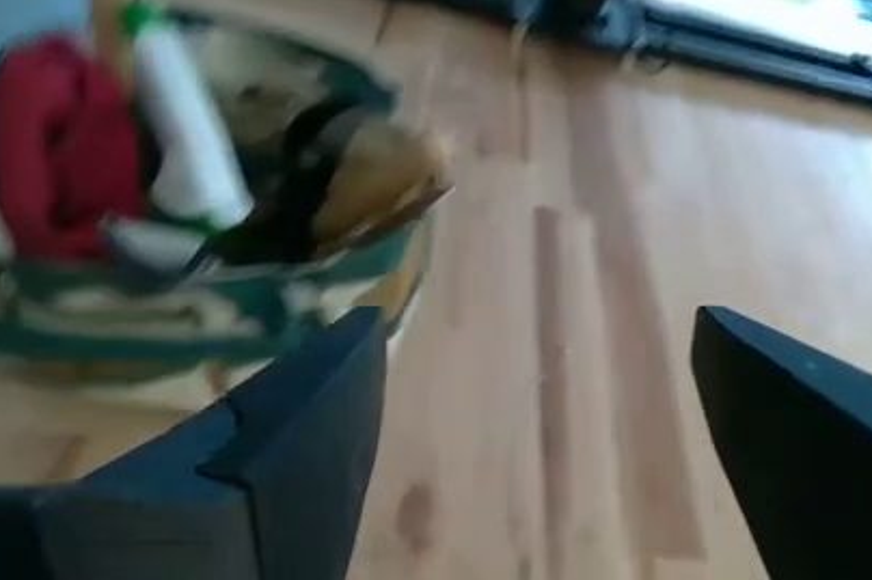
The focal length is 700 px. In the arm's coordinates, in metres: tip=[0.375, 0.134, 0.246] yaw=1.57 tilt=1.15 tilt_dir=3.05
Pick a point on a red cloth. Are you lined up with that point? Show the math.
Red cloth: pixel (52, 147)
Going straight down, the gripper lands: below the picture
Gap right in the picture ≈ -0.154 m
Gap up in the picture ≈ 0.136 m
Picture right, in the arm's axes = (cos(yaw), sin(yaw)) = (cos(1.57), sin(1.57)) = (0.001, 1.000)
Picture up, in the arm's axes = (-sin(yaw), cos(yaw)) = (-1.000, 0.001)
Move = gap right × picture right + gap up × picture up = -0.154 × (0.001, 1.000) + 0.136 × (-1.000, 0.001) = (-0.136, -0.154) m
Target = tip + move = (0.375, 0.134) + (-0.136, -0.154) = (0.239, -0.020) m
Length of the move = √((-0.136)² + (-0.154)²) = 0.205 m
Lined up (within 0.02 m)? 0.205 ≥ 0.02, so no
